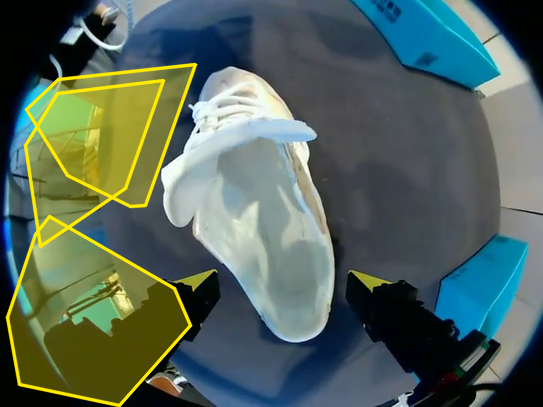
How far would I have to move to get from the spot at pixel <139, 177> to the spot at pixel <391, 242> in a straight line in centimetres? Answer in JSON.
{"estimate_cm": 40}
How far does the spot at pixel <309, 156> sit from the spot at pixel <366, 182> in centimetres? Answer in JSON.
{"estimate_cm": 8}
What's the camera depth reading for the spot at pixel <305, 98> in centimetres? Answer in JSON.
{"estimate_cm": 20}
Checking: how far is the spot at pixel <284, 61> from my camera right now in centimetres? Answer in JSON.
{"estimate_cm": 20}
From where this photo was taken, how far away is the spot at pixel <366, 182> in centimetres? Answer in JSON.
{"estimate_cm": 21}
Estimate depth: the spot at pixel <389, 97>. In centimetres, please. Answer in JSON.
{"estimate_cm": 20}
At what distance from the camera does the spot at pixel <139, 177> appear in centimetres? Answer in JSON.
{"estimate_cm": 22}
